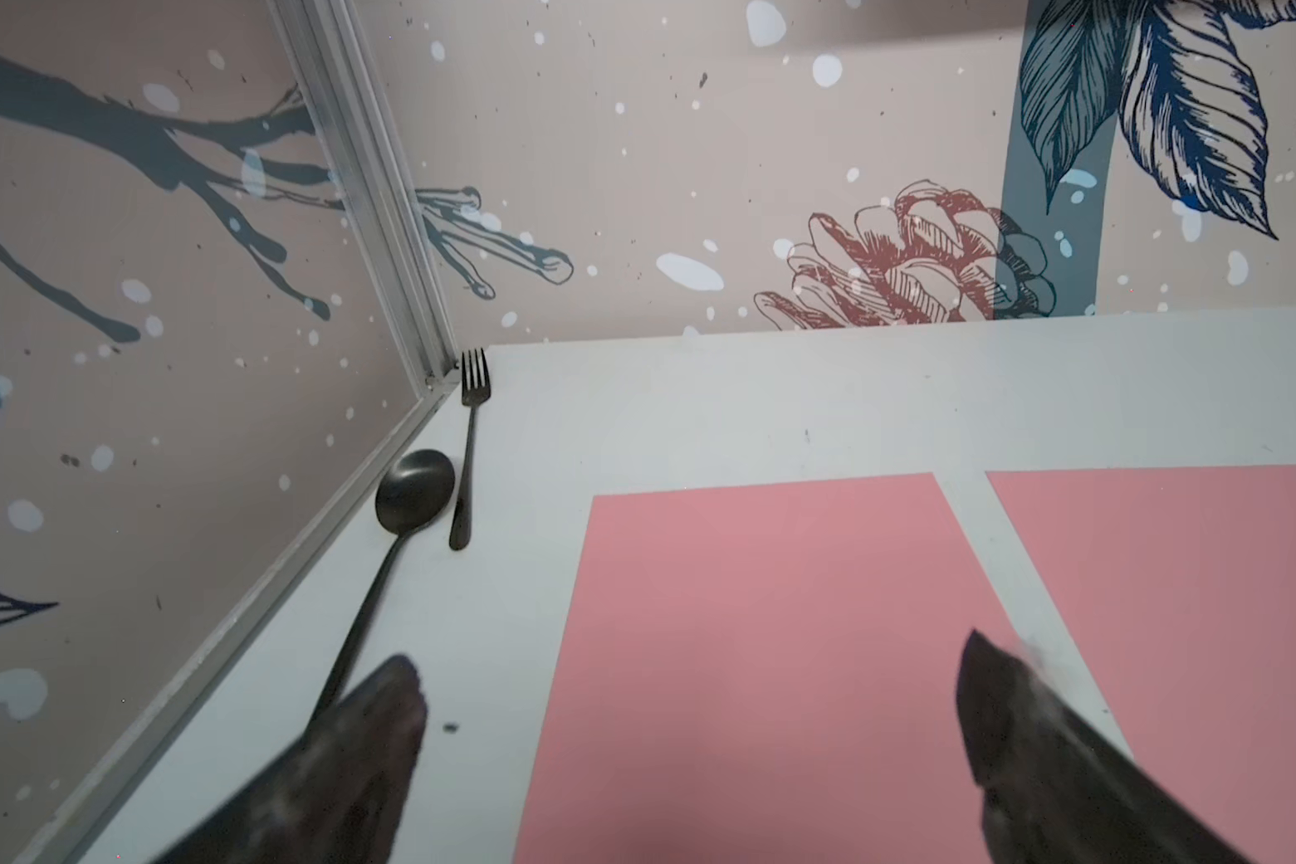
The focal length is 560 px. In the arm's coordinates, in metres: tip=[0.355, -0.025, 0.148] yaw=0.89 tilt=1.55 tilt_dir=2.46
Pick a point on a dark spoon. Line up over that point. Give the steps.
Dark spoon: at (421, 480)
Where the gripper would land: below the image
Offset right in the image ≈ -0.181 m
Offset up in the image ≈ 0.217 m
Image right, in the arm's axes = (cos(yaw), sin(yaw)) = (cos(0.89), sin(0.89)) = (0.629, 0.777)
Image up, in the arm's axes = (-sin(yaw), cos(yaw)) = (-0.777, 0.629)
Move = offset right × image right + offset up × image up = -0.181 × (0.629, 0.777) + 0.217 × (-0.777, 0.629) = (-0.282, -0.004) m
Goal = tip + move = (0.355, -0.025) + (-0.282, -0.004) = (0.073, -0.029) m
Length of the move = √((-0.282)² + (-0.004)²) = 0.282 m
Lined up already (within 0.02 m)? 0.282 ≥ 0.02, so no
